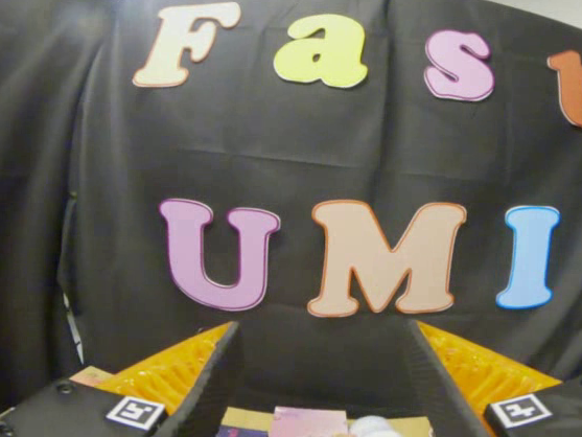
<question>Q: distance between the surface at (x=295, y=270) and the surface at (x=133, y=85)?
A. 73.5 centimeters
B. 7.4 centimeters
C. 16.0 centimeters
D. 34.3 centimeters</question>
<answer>A</answer>
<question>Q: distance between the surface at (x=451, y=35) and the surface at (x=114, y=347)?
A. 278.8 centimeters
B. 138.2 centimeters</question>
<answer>B</answer>
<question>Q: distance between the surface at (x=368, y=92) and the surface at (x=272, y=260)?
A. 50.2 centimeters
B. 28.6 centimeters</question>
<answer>A</answer>
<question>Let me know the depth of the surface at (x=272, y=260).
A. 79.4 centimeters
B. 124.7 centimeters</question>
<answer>A</answer>
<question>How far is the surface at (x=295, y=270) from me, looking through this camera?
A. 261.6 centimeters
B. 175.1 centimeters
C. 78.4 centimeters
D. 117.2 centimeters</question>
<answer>C</answer>
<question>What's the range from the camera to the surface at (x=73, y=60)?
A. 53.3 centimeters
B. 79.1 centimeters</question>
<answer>B</answer>
